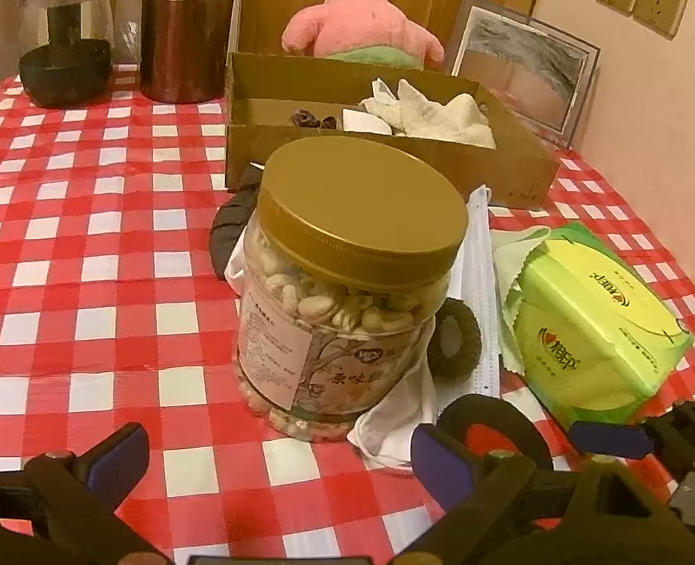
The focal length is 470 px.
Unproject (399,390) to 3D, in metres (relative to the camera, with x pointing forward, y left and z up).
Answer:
(0.246, -0.029, -0.057)

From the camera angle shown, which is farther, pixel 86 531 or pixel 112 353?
pixel 112 353

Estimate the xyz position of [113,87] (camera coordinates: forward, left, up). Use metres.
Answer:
(0.528, 0.298, 0.265)

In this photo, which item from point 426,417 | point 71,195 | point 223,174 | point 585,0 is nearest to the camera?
point 426,417

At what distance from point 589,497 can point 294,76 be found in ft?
1.835

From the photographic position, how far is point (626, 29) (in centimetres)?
52.7

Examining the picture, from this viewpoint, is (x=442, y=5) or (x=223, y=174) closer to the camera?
(x=223, y=174)

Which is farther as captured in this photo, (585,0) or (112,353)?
(585,0)

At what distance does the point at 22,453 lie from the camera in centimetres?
19.6

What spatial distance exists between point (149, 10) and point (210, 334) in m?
0.409

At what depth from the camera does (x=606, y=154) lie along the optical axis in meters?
0.616

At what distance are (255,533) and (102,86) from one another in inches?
21.19

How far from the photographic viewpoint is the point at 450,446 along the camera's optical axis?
0.117 metres

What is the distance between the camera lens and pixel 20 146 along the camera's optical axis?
397 millimetres

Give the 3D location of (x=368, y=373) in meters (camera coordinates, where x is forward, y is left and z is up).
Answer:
(0.216, -0.010, -0.042)

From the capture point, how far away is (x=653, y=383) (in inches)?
8.71

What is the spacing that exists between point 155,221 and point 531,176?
14.33 inches

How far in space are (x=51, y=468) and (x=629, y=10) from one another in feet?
2.555

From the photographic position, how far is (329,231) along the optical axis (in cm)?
17.1

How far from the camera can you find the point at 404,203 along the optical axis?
19.7cm

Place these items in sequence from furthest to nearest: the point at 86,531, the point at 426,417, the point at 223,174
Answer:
the point at 223,174 > the point at 426,417 > the point at 86,531

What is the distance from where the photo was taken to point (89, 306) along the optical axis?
10.96 inches

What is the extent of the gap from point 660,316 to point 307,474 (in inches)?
9.71
